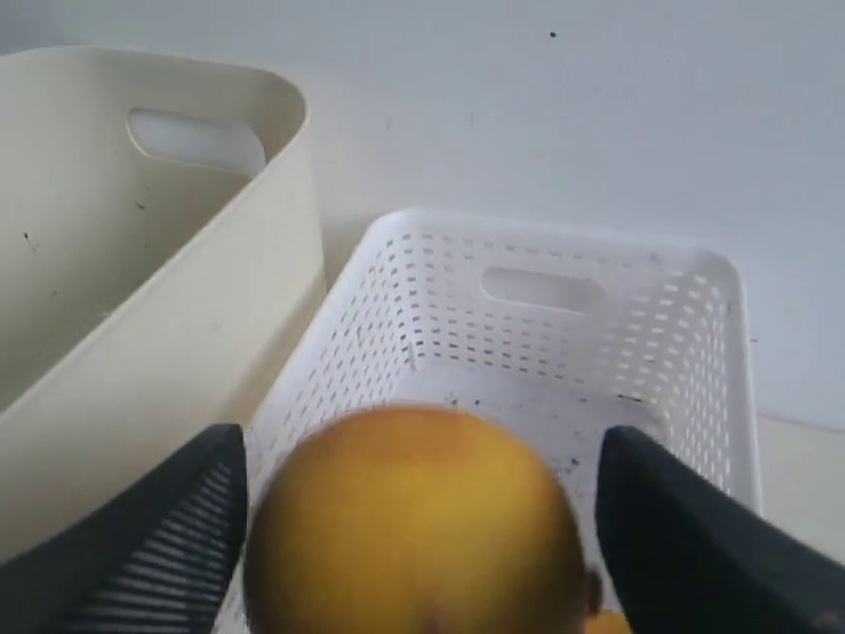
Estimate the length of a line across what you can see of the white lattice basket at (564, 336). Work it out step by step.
True size ≈ 14.3 cm
Edge pixels: (296, 351), (753, 420)
Apparent size = √((753 - 296)² + (420 - 351)²) = 462 px
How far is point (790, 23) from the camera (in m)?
0.198
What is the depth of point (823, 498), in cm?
26.4
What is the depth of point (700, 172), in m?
0.237
